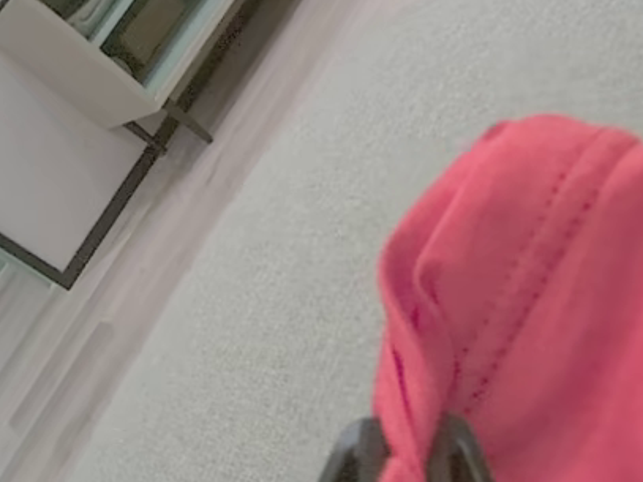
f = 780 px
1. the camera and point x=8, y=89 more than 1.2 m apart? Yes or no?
yes
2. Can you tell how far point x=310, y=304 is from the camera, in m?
0.354
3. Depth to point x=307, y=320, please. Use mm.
346
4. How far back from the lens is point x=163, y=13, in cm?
216.5
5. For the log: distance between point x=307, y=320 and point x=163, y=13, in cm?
195.7
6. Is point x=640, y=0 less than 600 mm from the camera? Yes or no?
yes
